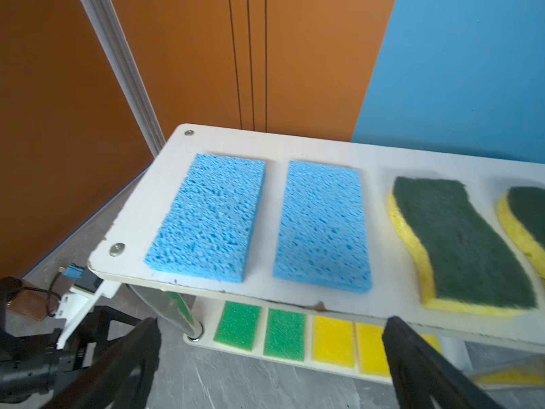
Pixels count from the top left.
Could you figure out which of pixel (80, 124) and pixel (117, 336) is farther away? pixel (80, 124)
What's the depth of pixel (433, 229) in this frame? about 7.4 in
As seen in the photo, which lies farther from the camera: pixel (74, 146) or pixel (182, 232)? pixel (74, 146)
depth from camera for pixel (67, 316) about 11.4 in
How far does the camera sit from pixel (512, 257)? about 6.8 in
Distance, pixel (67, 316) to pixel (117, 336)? about 7.9 in
